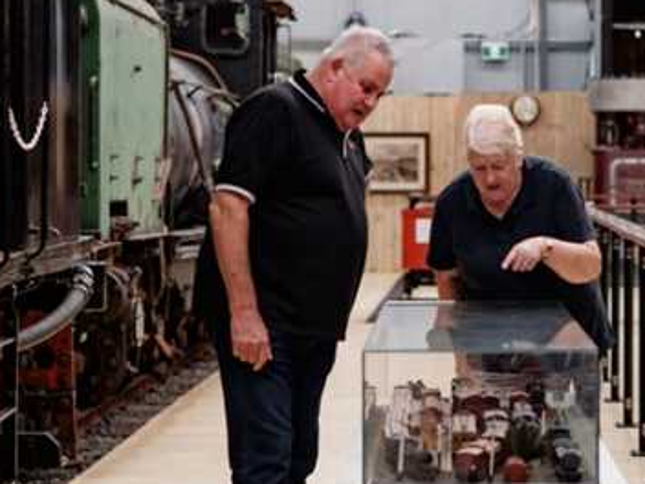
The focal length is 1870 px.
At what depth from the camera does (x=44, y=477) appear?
31.6ft

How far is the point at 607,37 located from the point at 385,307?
22.1 m

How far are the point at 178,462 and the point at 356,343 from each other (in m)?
7.09

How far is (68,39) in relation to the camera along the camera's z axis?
877 cm

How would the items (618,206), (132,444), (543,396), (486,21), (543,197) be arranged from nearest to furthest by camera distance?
(543,396) < (543,197) < (132,444) < (618,206) < (486,21)

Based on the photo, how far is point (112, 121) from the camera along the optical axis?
36.8ft

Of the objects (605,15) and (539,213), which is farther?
(605,15)

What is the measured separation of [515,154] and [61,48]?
11.0 ft

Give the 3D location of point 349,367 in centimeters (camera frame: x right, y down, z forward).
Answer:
(21, 100, 1495)

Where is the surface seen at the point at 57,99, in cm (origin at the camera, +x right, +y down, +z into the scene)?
(-118, -64, 850)

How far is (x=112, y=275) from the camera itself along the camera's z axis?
37.7 feet

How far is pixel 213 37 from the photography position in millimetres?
17898

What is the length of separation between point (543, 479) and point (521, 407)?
19 cm

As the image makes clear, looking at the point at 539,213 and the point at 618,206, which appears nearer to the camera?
the point at 539,213

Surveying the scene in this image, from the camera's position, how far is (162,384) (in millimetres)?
13988

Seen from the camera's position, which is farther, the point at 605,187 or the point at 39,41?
the point at 605,187

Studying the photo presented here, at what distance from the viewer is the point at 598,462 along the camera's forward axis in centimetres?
481

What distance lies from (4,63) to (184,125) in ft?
24.3

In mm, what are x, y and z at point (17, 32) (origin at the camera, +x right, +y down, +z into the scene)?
(-1246, -862, 7764)

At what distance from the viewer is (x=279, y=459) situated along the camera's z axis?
5.48m

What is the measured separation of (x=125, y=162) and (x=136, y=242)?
4.28ft

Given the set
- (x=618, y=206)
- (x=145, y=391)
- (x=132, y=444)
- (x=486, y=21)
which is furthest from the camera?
(x=486, y=21)

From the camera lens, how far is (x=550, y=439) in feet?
16.0
